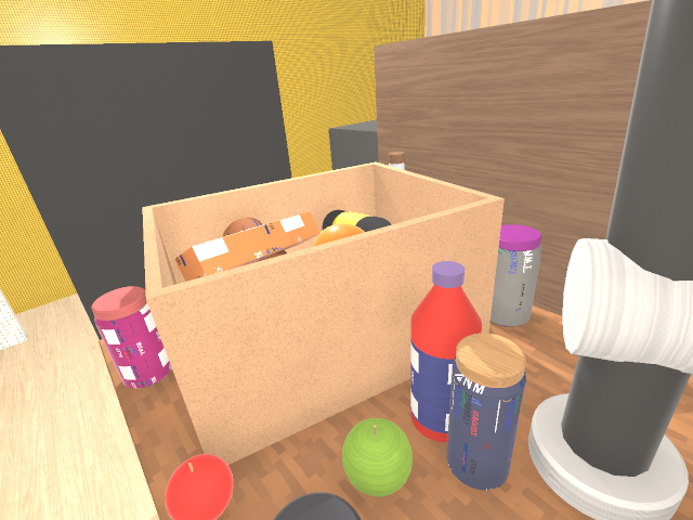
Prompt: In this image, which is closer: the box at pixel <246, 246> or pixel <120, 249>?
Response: box at pixel <246, 246>

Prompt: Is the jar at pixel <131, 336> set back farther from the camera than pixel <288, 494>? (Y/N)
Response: Y

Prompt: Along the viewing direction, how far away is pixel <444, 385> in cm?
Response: 36.9

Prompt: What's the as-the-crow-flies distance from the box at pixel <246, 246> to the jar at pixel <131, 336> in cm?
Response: 20.2

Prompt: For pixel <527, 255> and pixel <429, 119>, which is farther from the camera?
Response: pixel <429, 119>

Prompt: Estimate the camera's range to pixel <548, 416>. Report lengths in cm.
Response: 38.5

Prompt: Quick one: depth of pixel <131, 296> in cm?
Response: 48.7

